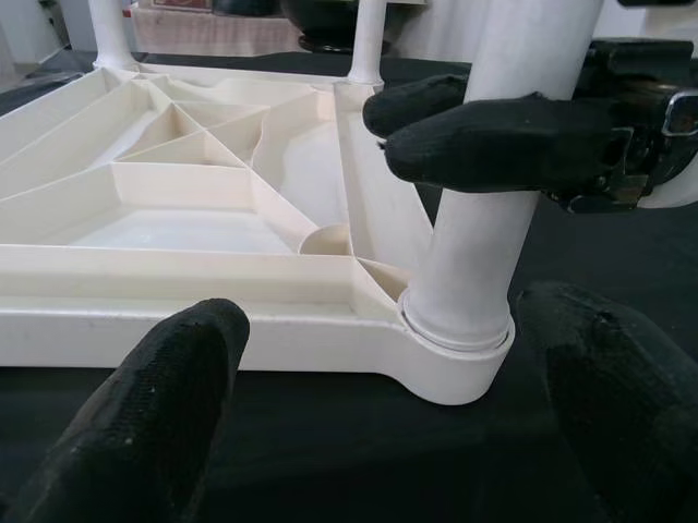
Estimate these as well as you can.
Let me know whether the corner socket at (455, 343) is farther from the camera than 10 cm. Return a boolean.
True
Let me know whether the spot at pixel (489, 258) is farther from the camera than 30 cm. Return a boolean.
False
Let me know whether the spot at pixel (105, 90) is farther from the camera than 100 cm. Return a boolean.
False
